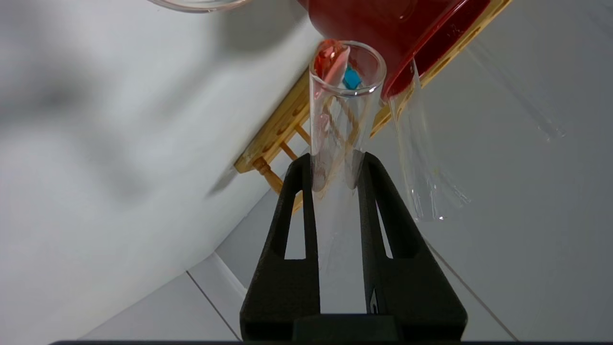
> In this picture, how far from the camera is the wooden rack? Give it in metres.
0.334
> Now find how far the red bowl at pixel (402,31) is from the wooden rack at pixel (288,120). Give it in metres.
0.205
